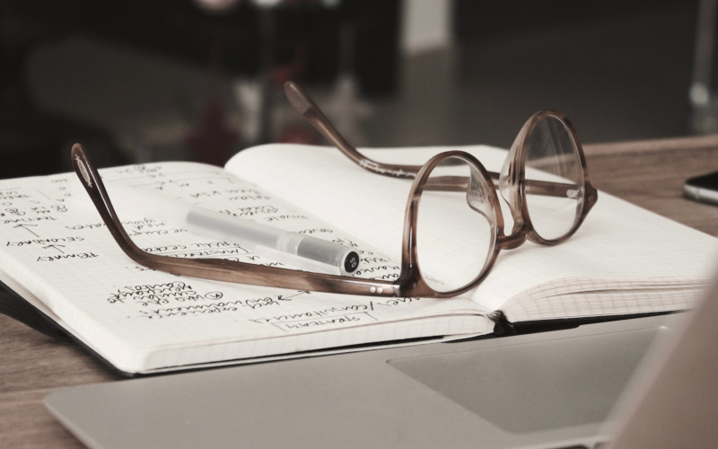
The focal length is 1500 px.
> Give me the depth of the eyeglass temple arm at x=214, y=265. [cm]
52.2
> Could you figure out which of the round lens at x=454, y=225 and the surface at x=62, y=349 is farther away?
round lens at x=454, y=225
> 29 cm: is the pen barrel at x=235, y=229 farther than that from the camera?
yes
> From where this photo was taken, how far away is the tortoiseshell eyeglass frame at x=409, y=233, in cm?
52.0
